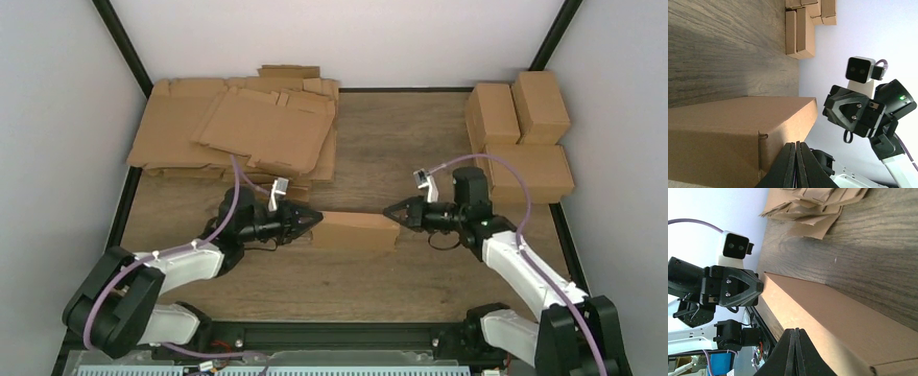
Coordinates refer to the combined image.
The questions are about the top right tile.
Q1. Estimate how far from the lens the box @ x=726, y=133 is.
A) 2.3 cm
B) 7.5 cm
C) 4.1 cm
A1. B) 7.5 cm

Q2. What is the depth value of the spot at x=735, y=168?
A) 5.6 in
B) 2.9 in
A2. B) 2.9 in

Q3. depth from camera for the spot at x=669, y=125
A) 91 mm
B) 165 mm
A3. A) 91 mm

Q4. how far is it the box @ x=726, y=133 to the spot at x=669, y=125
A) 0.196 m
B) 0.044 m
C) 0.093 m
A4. B) 0.044 m

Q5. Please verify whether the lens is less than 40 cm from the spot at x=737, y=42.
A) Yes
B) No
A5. A) Yes

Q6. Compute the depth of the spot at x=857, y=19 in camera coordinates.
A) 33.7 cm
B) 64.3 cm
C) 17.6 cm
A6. B) 64.3 cm

